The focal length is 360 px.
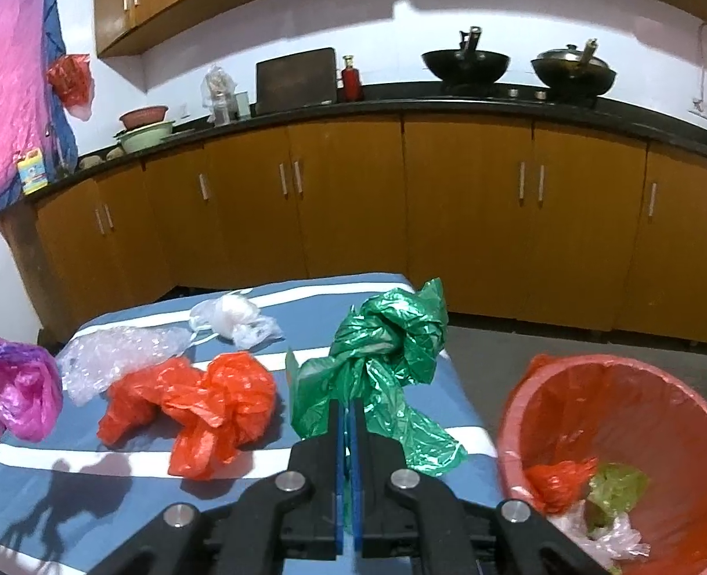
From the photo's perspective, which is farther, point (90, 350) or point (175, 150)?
point (175, 150)

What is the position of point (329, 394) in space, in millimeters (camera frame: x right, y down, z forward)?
(-9, 40, 128)

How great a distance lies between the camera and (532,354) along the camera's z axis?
108.0 cm

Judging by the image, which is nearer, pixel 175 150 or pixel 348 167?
pixel 348 167

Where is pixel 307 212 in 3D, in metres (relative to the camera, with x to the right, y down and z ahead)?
(-0.158, -0.260, 1.215)

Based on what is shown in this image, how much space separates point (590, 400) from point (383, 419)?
1.129 feet

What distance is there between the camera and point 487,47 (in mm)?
1185

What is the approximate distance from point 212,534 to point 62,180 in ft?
4.821

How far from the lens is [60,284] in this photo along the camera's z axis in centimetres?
103.2

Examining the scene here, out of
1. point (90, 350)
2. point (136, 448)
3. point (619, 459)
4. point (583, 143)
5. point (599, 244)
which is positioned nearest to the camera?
point (90, 350)

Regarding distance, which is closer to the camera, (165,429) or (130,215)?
(165,429)

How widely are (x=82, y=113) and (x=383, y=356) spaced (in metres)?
2.228

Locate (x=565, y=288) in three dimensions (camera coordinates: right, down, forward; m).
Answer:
(0.694, -0.012, 1.027)

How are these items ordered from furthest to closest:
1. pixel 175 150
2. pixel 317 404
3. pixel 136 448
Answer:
1. pixel 175 150
2. pixel 136 448
3. pixel 317 404

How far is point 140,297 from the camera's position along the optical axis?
142.7 cm

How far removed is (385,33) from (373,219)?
0.938 metres

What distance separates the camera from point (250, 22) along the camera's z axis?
4.719 ft

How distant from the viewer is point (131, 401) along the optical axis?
0.888 ft

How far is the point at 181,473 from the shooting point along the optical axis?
0.217 metres

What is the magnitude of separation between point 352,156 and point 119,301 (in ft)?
3.727

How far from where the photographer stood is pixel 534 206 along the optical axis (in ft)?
3.119

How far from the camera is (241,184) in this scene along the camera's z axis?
4.086ft

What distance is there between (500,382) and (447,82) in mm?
1033
